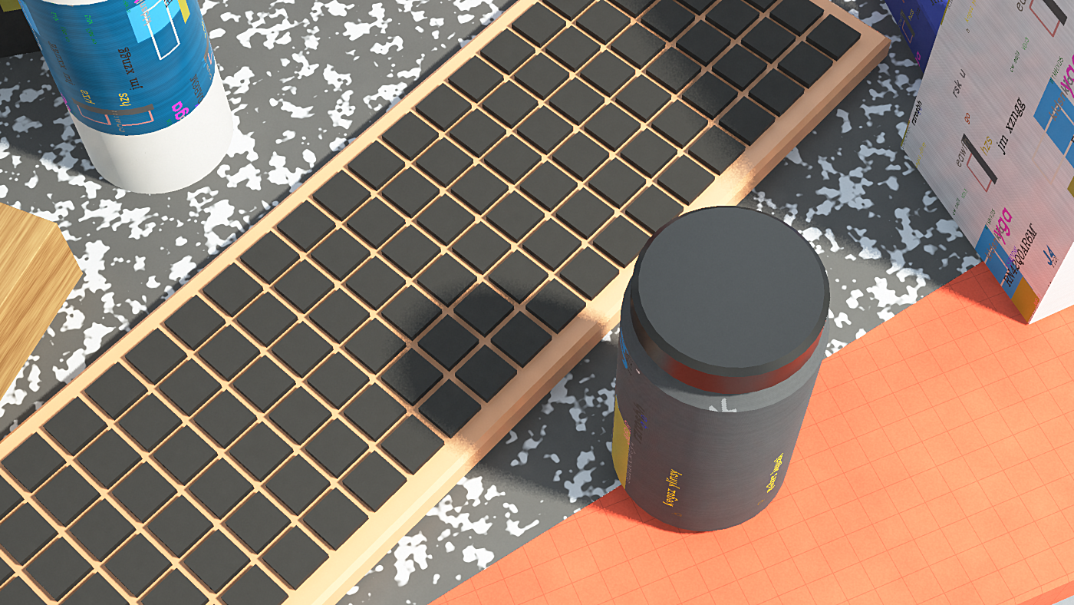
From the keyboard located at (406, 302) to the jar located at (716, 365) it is 167 millimeters.
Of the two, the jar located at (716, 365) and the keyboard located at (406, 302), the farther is the keyboard.
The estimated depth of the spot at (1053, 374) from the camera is 584 millimeters.
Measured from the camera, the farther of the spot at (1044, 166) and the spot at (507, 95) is the spot at (507, 95).
